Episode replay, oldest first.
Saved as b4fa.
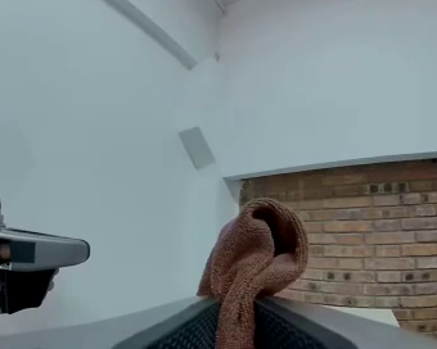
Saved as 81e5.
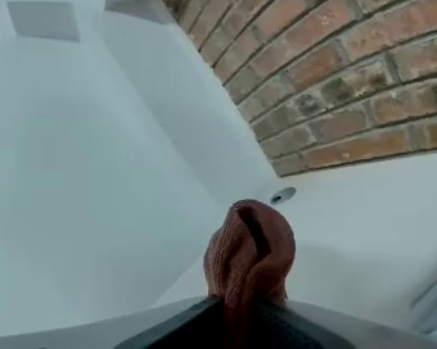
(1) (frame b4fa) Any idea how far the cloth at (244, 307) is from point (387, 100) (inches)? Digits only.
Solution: 46.6
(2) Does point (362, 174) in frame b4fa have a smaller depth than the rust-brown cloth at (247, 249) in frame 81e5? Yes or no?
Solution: no
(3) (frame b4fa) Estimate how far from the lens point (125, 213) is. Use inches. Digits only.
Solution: 31.3
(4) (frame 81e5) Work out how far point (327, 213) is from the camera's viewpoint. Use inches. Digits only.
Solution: 11.0
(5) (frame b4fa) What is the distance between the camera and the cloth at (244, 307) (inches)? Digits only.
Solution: 3.5
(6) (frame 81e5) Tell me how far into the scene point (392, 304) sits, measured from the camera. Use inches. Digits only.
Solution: 4.3
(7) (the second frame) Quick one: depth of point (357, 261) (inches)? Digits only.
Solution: 6.8
